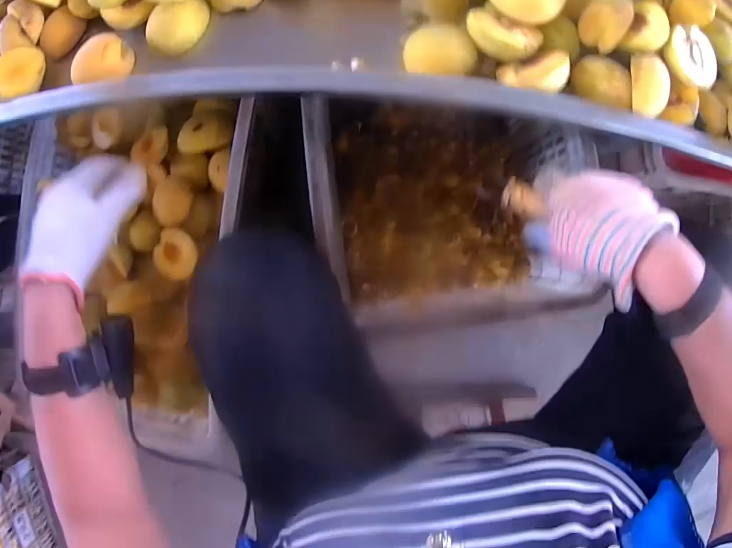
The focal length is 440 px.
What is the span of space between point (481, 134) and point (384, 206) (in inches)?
8.86

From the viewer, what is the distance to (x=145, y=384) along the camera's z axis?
0.59 meters

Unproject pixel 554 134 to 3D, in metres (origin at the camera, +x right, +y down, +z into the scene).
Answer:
(0.272, -0.208, 0.572)

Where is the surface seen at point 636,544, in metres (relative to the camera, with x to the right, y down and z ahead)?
(0.145, 0.149, 0.169)

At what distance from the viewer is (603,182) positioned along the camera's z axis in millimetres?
302

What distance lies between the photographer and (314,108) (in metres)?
0.51

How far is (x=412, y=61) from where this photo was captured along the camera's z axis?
13.92 inches

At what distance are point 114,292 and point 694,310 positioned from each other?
0.63m

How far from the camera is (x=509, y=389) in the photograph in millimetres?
786

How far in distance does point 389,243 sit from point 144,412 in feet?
1.59

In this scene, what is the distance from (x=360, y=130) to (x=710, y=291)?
0.63 m

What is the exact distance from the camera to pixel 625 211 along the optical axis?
0.28 m

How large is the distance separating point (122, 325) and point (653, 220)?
1.447 feet

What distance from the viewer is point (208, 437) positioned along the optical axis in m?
0.54

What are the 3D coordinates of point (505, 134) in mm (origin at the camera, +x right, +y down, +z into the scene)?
(252, -259, 745)

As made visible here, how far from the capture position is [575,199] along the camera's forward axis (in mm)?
306

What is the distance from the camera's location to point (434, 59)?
0.34 meters
